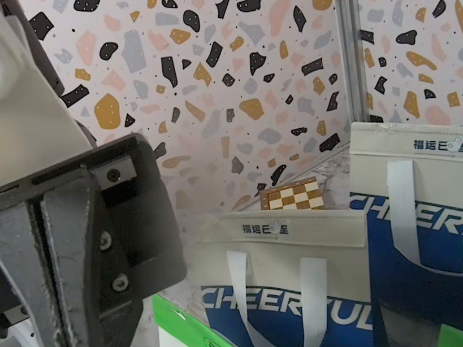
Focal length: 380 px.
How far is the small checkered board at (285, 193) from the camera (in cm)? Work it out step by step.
Physical size ~ 12.6 cm
Edges: (260, 194), (321, 193)
Apparent size = sqrt((321 - 260)**2 + (194 - 193)**2) = 61 px
Depth = focal length * physical size / apparent size = 380 * 12.6 / 61 = 78.5 cm
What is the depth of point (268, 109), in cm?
86.6
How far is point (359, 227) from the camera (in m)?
0.349
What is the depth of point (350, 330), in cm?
38.7
